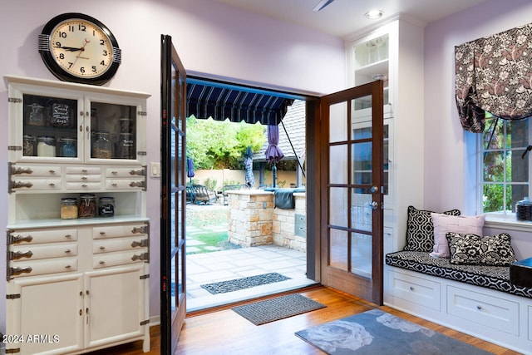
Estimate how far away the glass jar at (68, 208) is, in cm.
232.6
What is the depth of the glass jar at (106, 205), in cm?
247.7
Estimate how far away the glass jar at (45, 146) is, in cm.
224.2
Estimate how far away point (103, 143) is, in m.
2.41
